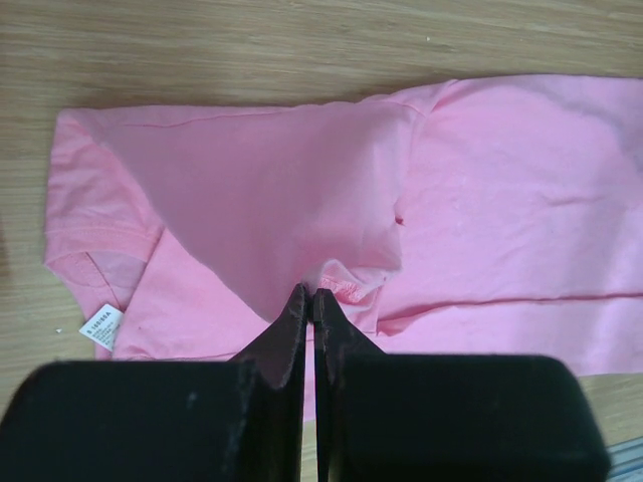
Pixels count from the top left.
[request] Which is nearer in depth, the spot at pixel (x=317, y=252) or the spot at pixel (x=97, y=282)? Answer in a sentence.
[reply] I'd say the spot at pixel (x=317, y=252).
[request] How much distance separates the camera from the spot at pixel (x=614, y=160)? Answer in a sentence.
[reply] I'd say 39.1 centimetres.
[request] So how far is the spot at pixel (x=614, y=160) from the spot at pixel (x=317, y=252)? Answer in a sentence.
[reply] The distance is about 35.3 centimetres.
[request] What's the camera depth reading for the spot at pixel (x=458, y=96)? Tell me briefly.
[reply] Roughly 31.5 centimetres from the viewpoint.
